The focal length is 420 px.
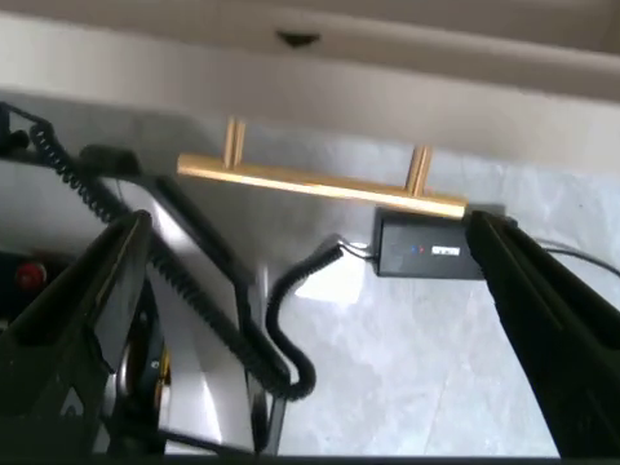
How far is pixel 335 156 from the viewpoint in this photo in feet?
2.13

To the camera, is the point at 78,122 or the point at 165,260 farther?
the point at 78,122

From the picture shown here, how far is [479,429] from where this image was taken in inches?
30.86

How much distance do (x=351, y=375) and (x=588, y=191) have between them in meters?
0.48

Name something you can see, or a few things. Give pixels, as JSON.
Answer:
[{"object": "drawer handle", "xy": [322, 184]}]

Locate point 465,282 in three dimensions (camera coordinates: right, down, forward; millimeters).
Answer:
(253, 82, 705)

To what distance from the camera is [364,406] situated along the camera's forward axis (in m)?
0.76

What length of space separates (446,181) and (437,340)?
0.27 metres

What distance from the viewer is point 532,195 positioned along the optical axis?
2.193ft

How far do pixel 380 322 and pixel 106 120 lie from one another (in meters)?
0.54

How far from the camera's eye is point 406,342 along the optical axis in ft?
2.39

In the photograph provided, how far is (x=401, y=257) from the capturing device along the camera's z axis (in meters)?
0.66

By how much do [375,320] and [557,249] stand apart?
31.0 cm

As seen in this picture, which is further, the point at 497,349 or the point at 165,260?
the point at 497,349

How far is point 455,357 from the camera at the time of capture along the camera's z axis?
73.8cm

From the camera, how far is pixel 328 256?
0.69 meters

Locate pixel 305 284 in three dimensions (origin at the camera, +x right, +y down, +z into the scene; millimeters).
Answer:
(-9, 87, 697)
